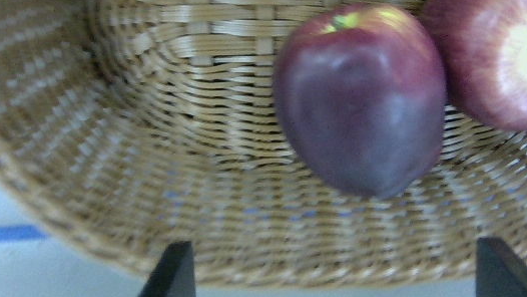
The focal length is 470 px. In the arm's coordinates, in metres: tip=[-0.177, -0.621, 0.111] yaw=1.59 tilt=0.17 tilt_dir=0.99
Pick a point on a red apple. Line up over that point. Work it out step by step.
Red apple: at (521, 39)
Spot straight below the gripper: (292, 147)
Gap right in the picture ≈ 0.089 m
Gap up in the picture ≈ 0.065 m
Picture right, in the arm's axes = (cos(yaw), sin(yaw)) = (cos(1.59), sin(1.59)) = (-0.019, 1.000)
Picture up, in the arm's axes = (-sin(yaw), cos(yaw)) = (-1.000, -0.019)
Move = gap right × picture right + gap up × picture up = 0.089 × (-0.019, 1.000) + 0.065 × (-1.000, -0.019) = (-0.067, 0.088) m
Target = tip + move = (-0.177, -0.621) + (-0.067, 0.088) = (-0.244, -0.533) m
Distance to move = √((-0.067)² + 0.088²) = 0.111 m
Lined up to begin with (within 0.02 m)? 0.111 ≥ 0.02, so no
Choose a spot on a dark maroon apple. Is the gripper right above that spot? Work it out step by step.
Dark maroon apple: at (361, 92)
Spot straight below the gripper: (292, 147)
Gap right in the picture ≈ 0.020 m
Gap up in the picture ≈ 0.047 m
Picture right, in the arm's axes = (cos(yaw), sin(yaw)) = (cos(1.59), sin(1.59)) = (-0.019, 1.000)
Picture up, in the arm's axes = (-sin(yaw), cos(yaw)) = (-1.000, -0.019)
Move = gap right × picture right + gap up × picture up = 0.020 × (-0.019, 1.000) + 0.047 × (-1.000, -0.019) = (-0.047, 0.019) m
Target = tip + move = (-0.177, -0.621) + (-0.047, 0.019) = (-0.224, -0.602) m
Distance to move = √((-0.047)² + 0.019²) = 0.051 m
Lined up (within 0.02 m)? 0.051 ≥ 0.02, so no
